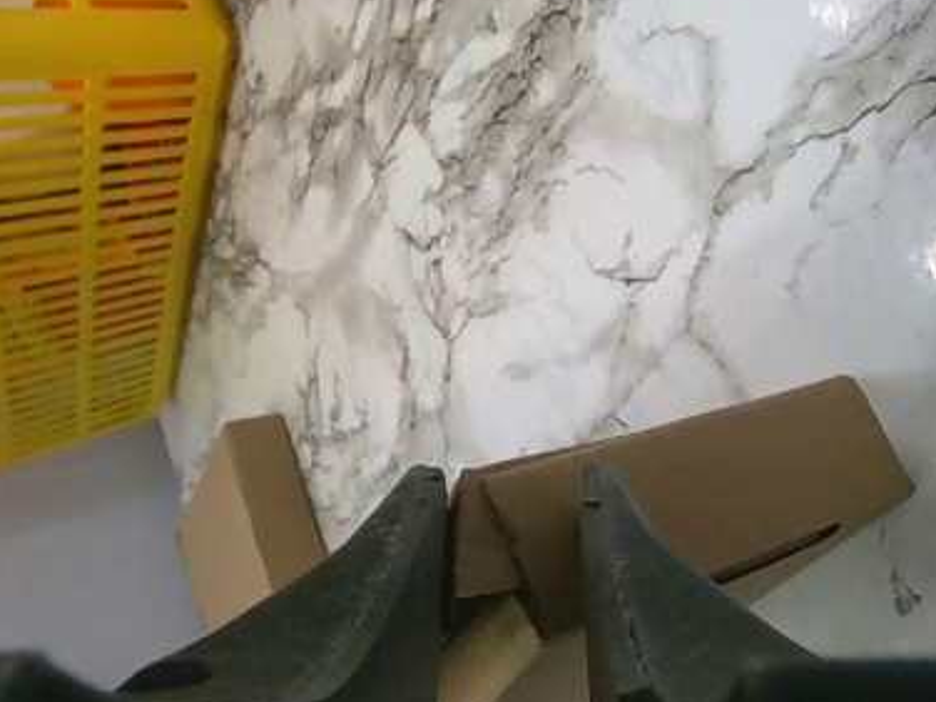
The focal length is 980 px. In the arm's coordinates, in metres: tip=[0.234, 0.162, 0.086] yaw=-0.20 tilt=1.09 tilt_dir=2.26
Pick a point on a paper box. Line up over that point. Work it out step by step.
Paper box: pixel (728, 486)
Going straight down, the gripper lands at: (541, 486)
Offset right in the picture: about 0.007 m
Offset up in the picture: about -0.006 m
Picture right, in the arm's axes = (cos(yaw), sin(yaw)) = (cos(-0.20), sin(-0.20)) = (0.980, -0.199)
Picture up, in the arm's axes = (-sin(yaw), cos(yaw)) = (0.199, 0.980)
Move = offset right * picture right + offset up * picture up = 0.007 * (0.980, -0.199) + (-0.006) * (0.199, 0.980) = (0.006, -0.007) m
New position = tip + move = (0.234, 0.162) + (0.006, -0.007) = (0.240, 0.155) m
Distance to move = sqrt(0.006^2 + (-0.007)^2) = 0.009 m
Lined up to begin with (within 0.02 m)? 0.009 < 0.02, so yes
